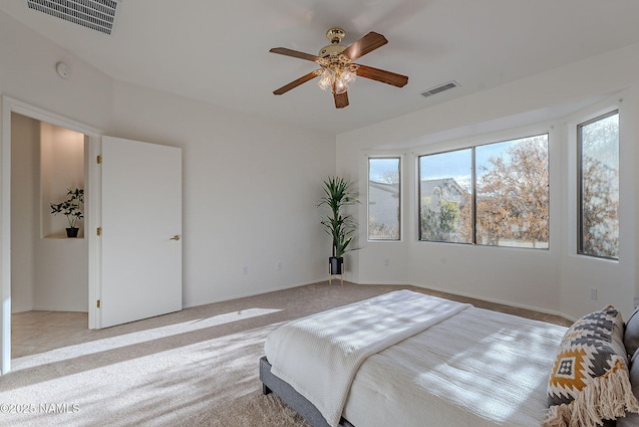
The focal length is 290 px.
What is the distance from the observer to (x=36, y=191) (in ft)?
12.5

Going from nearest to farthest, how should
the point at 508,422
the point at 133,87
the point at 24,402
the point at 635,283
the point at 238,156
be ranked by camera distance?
the point at 508,422 < the point at 24,402 < the point at 635,283 < the point at 133,87 < the point at 238,156

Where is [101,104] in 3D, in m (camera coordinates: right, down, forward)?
(-2.37, -1.18, 3.22)

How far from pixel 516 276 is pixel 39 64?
5622 mm

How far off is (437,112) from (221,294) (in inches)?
156

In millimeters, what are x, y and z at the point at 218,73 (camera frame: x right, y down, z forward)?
(-1086, -1494, 3162)

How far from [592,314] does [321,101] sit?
344 centimetres

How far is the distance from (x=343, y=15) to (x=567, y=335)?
2.46 metres

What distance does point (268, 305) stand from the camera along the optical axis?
392 cm

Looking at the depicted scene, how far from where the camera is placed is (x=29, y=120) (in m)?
3.79

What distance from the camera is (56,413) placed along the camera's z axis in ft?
5.96

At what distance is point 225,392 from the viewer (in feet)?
6.68

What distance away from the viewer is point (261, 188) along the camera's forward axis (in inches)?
180

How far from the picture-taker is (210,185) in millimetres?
4073

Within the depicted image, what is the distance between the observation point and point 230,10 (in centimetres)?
220

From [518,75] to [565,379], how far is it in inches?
129

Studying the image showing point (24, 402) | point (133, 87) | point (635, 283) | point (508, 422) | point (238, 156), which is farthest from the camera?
point (238, 156)

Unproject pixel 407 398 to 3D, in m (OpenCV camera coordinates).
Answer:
(0.37, 0.76, 1.22)

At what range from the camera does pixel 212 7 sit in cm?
217

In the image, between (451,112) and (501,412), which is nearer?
(501,412)

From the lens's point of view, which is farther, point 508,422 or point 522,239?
point 522,239

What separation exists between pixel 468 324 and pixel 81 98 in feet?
13.1
